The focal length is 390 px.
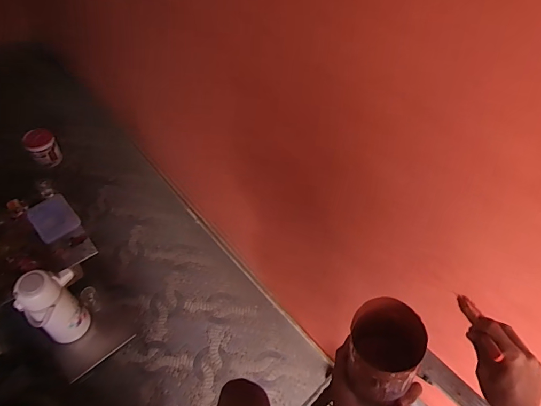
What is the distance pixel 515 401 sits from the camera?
0.498m

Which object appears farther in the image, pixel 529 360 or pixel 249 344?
pixel 249 344

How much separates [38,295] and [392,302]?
4.200ft

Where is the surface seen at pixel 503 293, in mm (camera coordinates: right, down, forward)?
(541, 210, 905)

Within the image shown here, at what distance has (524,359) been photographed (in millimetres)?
509

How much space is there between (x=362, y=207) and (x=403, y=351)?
59.55 inches

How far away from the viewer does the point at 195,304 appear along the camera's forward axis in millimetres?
2008

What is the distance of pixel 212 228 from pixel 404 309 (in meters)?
2.011

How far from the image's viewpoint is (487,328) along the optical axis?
0.542 meters

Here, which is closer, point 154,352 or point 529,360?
point 529,360

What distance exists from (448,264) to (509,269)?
0.492 feet

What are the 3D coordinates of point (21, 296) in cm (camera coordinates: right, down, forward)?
(-83.9, 31.4, 133.0)

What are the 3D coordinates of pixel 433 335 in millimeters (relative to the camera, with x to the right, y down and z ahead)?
(443, 360, 1059)

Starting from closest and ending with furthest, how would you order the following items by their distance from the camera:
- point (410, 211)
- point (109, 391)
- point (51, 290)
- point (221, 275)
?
point (410, 211), point (51, 290), point (109, 391), point (221, 275)

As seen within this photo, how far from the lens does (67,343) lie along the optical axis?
1586mm

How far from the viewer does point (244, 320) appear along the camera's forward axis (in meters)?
1.991

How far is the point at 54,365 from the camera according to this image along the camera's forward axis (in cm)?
160.6

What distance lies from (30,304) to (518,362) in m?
1.424

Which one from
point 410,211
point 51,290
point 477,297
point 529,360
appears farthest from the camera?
point 51,290

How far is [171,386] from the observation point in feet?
5.850

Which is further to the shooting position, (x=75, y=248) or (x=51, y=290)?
(x=75, y=248)

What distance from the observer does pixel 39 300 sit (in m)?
1.338

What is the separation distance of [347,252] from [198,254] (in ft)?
2.713
